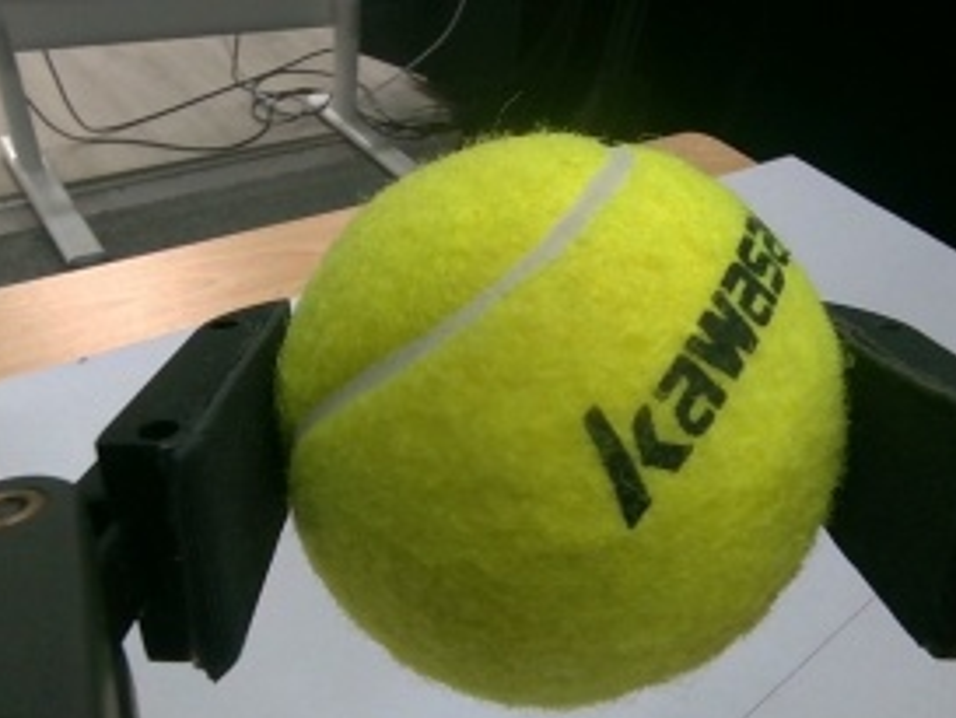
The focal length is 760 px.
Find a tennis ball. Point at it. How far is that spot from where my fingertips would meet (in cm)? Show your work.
Where the fingertips would meet: pixel (530, 387), depth ≈ 10.8 cm
Tennis ball: pixel (562, 376), depth ≈ 7.4 cm
Forward = object depth - fingertip depth = 7.4 - 10.8 = -3.4 cm
Right of the fingertips ≈ 0.2 cm
Down from the fingertips ≈ 0.0 cm
Straight-line distance = sqrt(forward^2 + right^2 + down^2) = sqrt((-3.4)^2 + 0.2^2 + 0.0^2) = 3.4 cm
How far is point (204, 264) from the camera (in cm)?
46.4
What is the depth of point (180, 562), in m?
0.078
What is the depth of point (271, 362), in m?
0.098
